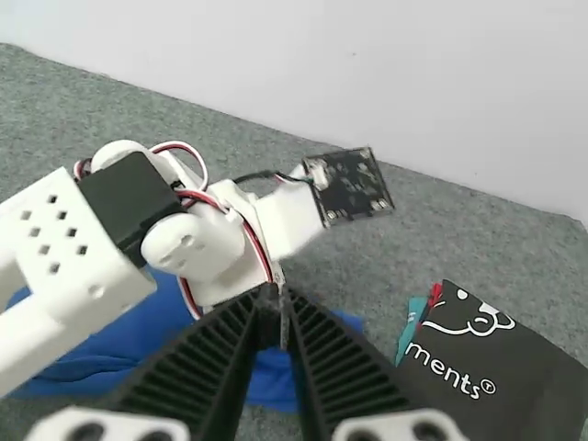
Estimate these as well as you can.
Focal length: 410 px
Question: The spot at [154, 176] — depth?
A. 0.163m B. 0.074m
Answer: A. 0.163m

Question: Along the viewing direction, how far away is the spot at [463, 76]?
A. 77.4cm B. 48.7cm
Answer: B. 48.7cm

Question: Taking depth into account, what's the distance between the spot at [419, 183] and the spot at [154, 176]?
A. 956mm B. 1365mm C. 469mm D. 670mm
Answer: C. 469mm

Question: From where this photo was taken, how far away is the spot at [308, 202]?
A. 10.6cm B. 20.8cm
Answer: B. 20.8cm

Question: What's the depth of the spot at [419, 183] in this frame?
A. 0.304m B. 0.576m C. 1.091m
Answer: B. 0.576m

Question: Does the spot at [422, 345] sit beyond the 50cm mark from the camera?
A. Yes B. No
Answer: B. No

